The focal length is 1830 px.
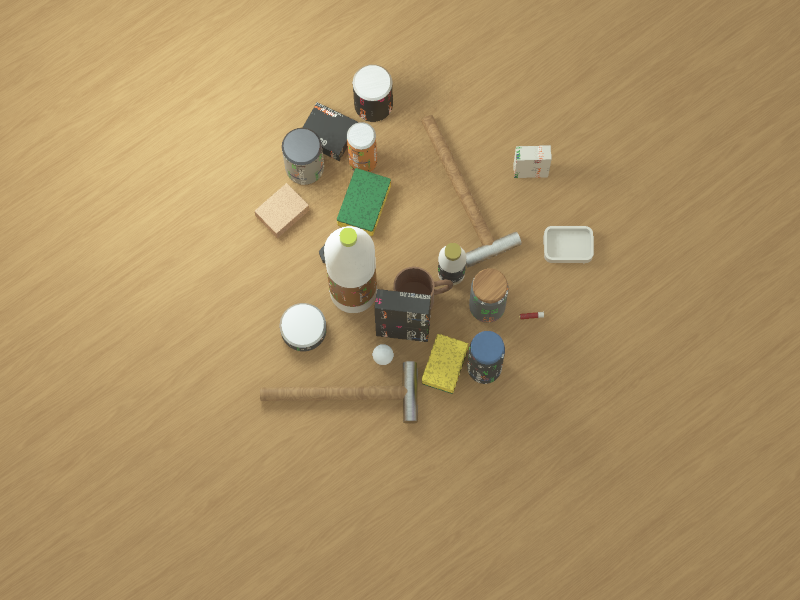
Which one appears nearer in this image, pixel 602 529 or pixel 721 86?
pixel 602 529

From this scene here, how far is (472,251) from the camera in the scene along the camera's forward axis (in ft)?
11.156

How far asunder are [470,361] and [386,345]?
171 mm

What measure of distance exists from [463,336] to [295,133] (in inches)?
19.10

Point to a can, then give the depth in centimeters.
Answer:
(362,147), 334.6 centimeters

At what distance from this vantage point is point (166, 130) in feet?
11.484

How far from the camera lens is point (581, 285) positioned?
3405 mm

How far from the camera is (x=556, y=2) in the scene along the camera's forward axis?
357.5cm

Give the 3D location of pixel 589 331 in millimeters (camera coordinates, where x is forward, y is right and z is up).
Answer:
(3379, 349, -58)

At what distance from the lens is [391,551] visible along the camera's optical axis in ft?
10.699

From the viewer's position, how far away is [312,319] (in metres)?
3.352

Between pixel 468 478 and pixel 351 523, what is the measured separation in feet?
0.738

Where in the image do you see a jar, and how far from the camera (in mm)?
(488, 295), 3262 mm

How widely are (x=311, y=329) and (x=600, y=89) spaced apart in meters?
0.734

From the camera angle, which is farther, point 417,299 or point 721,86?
point 721,86

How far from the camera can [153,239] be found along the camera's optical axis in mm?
3436

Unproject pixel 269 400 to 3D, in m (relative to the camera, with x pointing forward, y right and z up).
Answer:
(3.328, -0.237, -0.182)

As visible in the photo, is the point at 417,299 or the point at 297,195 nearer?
the point at 417,299

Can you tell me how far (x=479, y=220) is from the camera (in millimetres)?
3416
